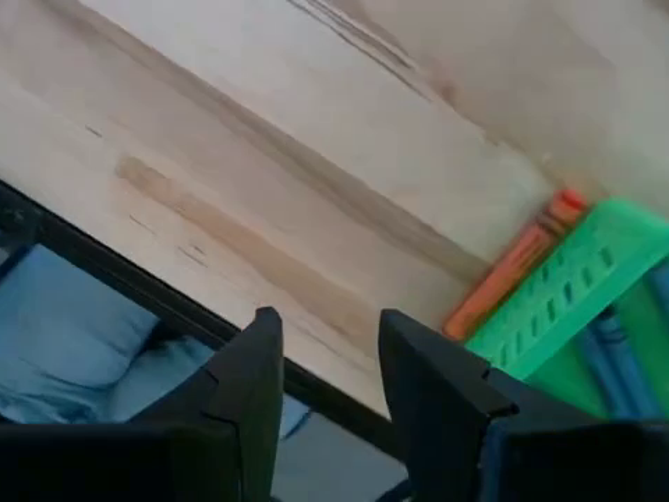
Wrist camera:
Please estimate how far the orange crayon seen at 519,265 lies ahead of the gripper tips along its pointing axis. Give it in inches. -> 2in
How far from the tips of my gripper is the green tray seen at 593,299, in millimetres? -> 66mm
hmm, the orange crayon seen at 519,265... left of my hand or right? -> right
